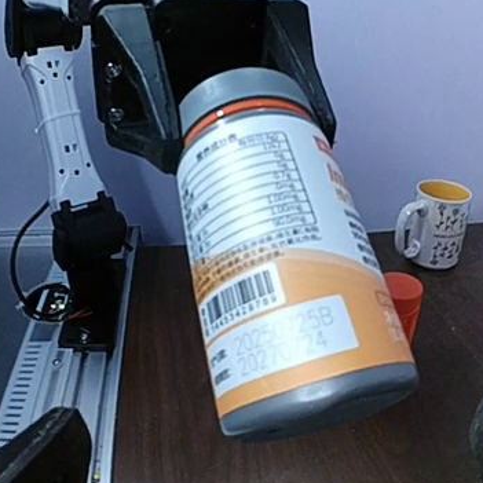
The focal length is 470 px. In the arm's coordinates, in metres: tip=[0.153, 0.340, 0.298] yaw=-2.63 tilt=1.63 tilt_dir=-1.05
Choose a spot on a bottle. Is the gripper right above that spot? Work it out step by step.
Bottle: at (308, 350)
Spot straight below the gripper: (281, 440)
Error right in the picture ≈ 0.005 m
Error up in the picture ≈ 0.011 m
Picture right, in the arm's axes = (cos(yaw), sin(yaw)) = (cos(-2.63), sin(-2.63)) = (-0.872, -0.490)
Picture up, in the arm's axes = (-sin(yaw), cos(yaw)) = (0.490, -0.872)
Move = error right × picture right + error up × picture up = 0.005 × (-0.872, -0.490) + 0.011 × (0.490, -0.872) = (0.001, -0.012) m
New position = tip + move = (0.153, 0.340) + (0.001, -0.012) = (0.154, 0.328) m
Length of the move = √(0.001² + (-0.012)²) = 0.012 m
Lined up (within 0.02 m)? 0.012 < 0.02, so yes
